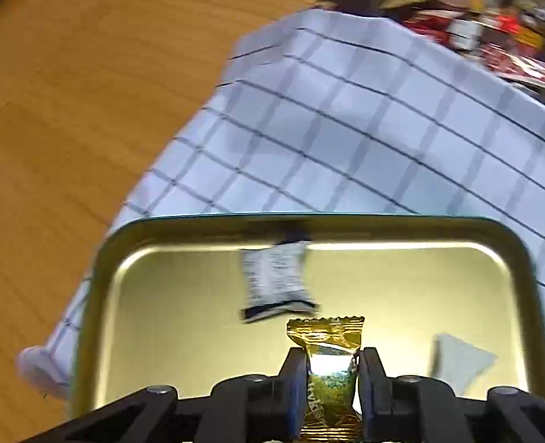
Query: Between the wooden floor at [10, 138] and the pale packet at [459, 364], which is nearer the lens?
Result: The pale packet
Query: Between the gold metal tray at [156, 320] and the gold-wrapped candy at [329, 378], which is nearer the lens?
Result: The gold-wrapped candy
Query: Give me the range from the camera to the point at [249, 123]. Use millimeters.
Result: 359 mm
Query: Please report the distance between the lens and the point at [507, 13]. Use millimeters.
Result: 377 mm
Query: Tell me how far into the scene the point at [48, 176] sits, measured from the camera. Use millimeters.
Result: 779 mm
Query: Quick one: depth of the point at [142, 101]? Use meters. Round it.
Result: 0.84 m
